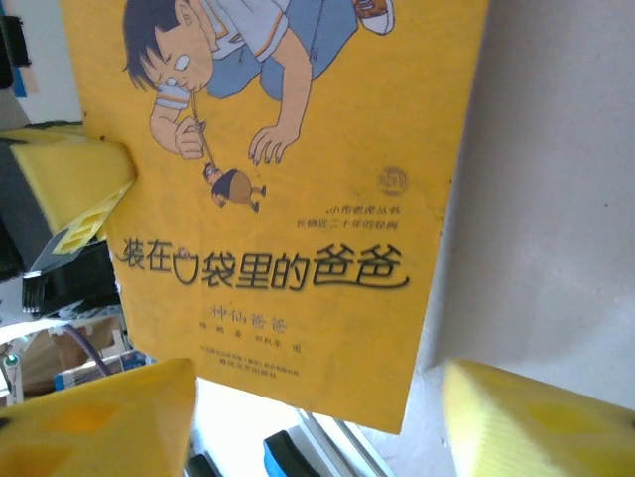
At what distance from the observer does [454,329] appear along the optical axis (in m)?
0.16

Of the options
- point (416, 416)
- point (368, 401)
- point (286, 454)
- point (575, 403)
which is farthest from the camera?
point (286, 454)

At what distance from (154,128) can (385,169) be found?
0.281 feet

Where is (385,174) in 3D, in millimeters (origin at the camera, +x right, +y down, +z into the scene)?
(21, -19, 118)

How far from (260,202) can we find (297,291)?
0.04 metres

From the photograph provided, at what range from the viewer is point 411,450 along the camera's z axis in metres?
0.20

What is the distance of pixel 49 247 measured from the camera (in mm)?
154

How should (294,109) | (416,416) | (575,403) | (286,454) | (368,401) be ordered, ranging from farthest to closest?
(286,454) > (416,416) > (368,401) > (294,109) > (575,403)

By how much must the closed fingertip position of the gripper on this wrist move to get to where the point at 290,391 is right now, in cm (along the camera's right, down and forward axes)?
(-1.2, 3.1, 7.1)

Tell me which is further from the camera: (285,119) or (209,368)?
(209,368)

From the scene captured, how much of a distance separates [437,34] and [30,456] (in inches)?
4.87

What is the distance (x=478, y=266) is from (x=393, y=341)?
1.69 inches

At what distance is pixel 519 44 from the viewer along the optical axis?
0.384 ft

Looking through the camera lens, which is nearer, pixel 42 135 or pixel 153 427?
pixel 153 427

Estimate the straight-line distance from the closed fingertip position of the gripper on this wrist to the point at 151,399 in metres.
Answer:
0.04

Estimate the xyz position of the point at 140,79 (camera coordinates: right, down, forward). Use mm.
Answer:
(-62, -56, 136)

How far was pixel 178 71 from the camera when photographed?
12.9 cm

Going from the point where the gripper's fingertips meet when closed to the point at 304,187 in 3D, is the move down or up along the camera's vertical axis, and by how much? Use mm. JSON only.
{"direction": "up", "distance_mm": 50}

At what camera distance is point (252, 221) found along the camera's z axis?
0.459 ft

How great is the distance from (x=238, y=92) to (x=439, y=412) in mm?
161

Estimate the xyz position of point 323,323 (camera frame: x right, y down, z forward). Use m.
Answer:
(0.003, 0.031, 0.144)

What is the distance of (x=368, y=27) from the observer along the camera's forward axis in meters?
0.11

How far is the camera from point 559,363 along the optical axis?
12.8cm

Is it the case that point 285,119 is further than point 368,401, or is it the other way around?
point 368,401

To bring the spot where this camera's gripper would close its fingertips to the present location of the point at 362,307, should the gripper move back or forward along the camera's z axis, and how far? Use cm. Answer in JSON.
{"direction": "forward", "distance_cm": 4.2}

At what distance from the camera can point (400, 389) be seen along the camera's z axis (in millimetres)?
146

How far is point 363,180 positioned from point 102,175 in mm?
100
